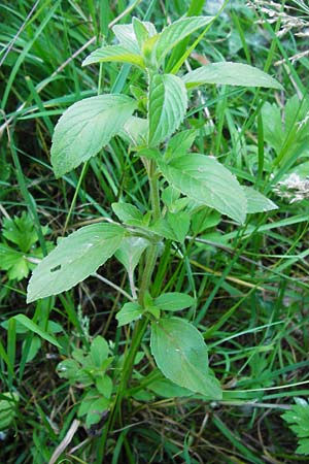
Checking: how far is the mint plant located at (166, 196) from the leaf pair located at (145, 42)?
about 7.9 centimeters

Is the green leaf located at (230, 75) at less than 70 centimeters from the camera? (Y/N)
Y

distance the green leaf located at (230, 75) and the point at (144, 389)
about 18.7 centimeters

